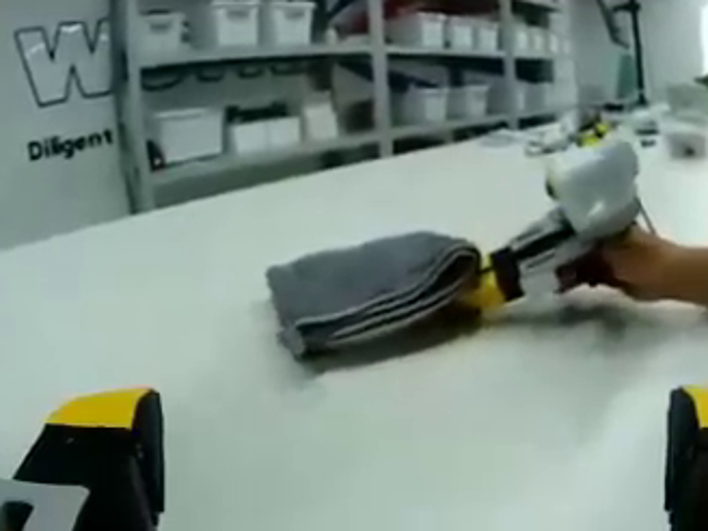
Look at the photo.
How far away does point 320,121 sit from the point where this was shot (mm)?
2817 mm
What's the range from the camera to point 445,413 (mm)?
306 mm
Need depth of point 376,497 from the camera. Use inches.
9.5 in
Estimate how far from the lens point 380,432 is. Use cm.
29.7 cm
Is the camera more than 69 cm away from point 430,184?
yes
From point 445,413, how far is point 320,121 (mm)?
2721 mm
